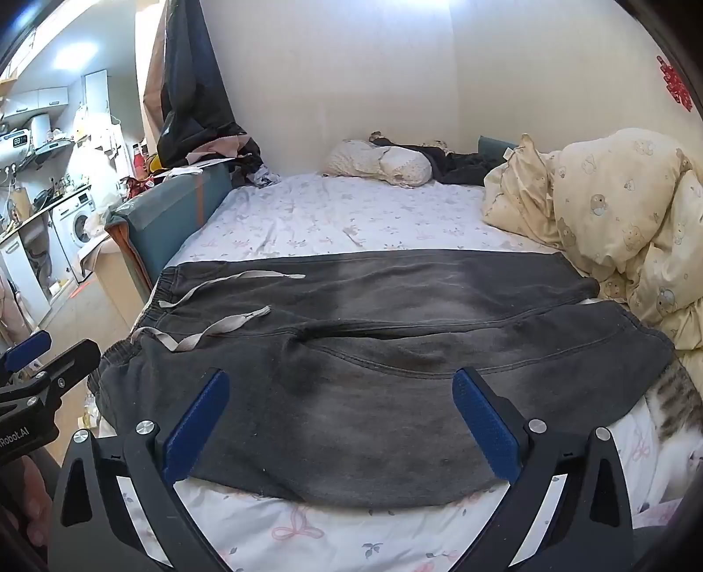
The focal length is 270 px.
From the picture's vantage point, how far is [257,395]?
11.82 inches

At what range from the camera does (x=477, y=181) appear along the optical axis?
1.04 meters

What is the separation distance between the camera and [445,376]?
316mm

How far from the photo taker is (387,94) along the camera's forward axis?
1.34 metres

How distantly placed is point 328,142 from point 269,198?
70.8 cm

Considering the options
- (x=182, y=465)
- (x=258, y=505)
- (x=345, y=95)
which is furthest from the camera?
(x=345, y=95)

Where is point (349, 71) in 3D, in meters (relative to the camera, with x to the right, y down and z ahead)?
(0.054, -1.328, 1.230)

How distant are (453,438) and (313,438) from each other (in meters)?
0.15

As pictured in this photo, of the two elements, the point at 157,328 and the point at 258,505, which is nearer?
the point at 258,505

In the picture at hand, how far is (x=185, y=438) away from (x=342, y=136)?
5.650 ft

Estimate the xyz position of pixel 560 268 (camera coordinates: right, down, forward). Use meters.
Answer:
(0.510, -0.056, 0.475)

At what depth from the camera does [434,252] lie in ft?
1.86

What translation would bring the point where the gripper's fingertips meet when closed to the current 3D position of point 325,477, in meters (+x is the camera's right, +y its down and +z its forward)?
(-0.017, 0.145, 0.093)

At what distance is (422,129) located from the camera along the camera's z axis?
149.0cm

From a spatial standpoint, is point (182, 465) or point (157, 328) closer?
point (182, 465)

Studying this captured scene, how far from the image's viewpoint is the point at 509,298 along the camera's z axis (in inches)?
16.15

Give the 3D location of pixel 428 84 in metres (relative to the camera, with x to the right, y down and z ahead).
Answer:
(0.567, -1.344, 1.305)

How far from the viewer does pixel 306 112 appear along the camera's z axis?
134.9cm

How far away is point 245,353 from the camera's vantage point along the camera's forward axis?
13.58 inches

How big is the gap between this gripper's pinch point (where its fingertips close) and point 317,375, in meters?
0.21

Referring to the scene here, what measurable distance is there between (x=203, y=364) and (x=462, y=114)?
6.444 ft

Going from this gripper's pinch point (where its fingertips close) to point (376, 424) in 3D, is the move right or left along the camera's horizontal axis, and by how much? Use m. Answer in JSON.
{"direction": "right", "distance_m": 0.038}

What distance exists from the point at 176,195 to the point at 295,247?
396 millimetres

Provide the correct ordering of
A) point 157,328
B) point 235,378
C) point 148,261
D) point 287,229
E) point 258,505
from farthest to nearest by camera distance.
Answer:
point 287,229 > point 148,261 > point 157,328 > point 235,378 > point 258,505

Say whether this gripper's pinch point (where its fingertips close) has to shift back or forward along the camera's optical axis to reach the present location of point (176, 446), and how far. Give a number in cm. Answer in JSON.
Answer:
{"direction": "back", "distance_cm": 6.7}

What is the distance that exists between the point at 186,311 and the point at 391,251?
1.460 feet

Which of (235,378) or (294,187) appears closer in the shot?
(235,378)
